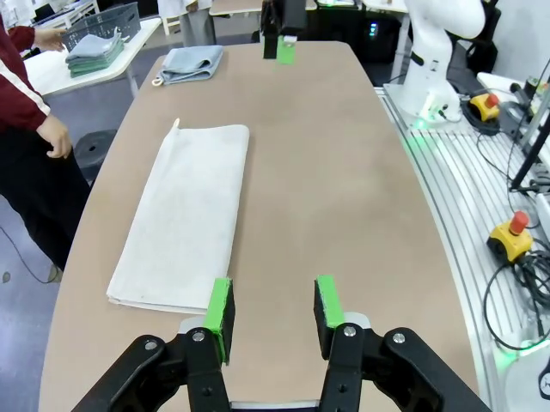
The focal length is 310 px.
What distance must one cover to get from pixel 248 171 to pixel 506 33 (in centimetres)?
300.1

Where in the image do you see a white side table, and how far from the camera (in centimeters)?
(51, 72), 96.0 centimeters

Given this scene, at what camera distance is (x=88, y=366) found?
33.1 cm

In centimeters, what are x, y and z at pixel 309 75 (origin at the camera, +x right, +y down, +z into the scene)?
(8.9, -34.0, 73.0)

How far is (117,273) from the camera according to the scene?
0.416 meters

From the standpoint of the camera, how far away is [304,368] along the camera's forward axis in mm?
335

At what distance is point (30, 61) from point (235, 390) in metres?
1.800

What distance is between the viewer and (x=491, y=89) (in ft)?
2.950

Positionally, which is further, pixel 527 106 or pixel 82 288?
pixel 527 106

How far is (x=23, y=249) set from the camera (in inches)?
58.19

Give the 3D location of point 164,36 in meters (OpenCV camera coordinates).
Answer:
(-1.333, -2.130, 3.221)

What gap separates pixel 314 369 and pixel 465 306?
359 mm

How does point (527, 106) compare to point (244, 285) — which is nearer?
point (244, 285)

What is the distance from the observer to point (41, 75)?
0.965 metres

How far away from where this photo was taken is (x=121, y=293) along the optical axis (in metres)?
0.395

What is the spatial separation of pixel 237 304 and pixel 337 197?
227mm

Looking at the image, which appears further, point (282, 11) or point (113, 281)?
point (113, 281)

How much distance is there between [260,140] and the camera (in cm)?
58.0

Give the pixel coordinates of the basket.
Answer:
(104, 19)
